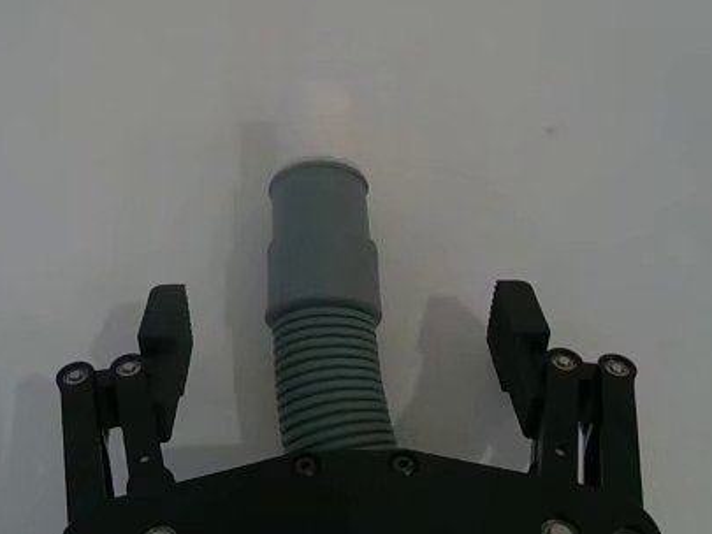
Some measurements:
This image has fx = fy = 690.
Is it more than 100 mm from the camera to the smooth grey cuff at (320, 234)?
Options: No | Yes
Yes
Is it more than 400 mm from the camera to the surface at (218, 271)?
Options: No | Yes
No
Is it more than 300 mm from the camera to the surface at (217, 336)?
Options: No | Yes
No
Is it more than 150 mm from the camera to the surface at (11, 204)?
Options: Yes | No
Yes
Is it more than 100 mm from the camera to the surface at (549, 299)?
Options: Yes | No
Yes
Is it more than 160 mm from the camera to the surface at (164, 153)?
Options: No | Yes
Yes
